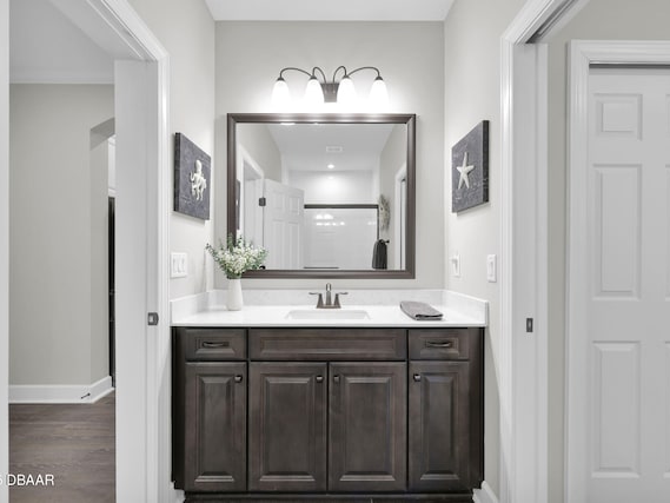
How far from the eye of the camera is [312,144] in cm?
275

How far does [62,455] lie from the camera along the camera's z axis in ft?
8.34

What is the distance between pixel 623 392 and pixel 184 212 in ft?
7.05

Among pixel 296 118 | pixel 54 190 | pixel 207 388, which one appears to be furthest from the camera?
pixel 54 190

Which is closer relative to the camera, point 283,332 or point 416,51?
point 283,332

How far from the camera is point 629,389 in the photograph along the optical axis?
75.5 inches

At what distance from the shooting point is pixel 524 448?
173 centimetres

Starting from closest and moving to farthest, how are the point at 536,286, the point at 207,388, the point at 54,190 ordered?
1. the point at 536,286
2. the point at 207,388
3. the point at 54,190

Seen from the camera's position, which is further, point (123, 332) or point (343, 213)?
point (343, 213)

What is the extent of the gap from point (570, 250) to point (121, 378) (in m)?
1.95

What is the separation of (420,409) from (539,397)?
1.77 ft

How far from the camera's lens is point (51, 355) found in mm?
3392

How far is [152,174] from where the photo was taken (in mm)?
1871

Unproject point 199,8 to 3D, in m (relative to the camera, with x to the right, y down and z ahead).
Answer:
(-0.75, -1.34, 2.43)

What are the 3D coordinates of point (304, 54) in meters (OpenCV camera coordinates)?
(-0.19, -1.22, 2.73)

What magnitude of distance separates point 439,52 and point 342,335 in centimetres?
185

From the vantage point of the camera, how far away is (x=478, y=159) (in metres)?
2.05

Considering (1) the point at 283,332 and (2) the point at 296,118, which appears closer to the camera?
(1) the point at 283,332

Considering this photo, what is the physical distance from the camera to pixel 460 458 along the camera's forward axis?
2.04m

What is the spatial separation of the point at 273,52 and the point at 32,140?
2.07 metres

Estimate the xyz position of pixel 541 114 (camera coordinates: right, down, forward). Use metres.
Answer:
(0.81, -0.54, 1.73)

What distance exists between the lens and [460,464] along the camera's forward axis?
6.69 feet

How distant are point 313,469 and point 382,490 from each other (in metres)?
0.33
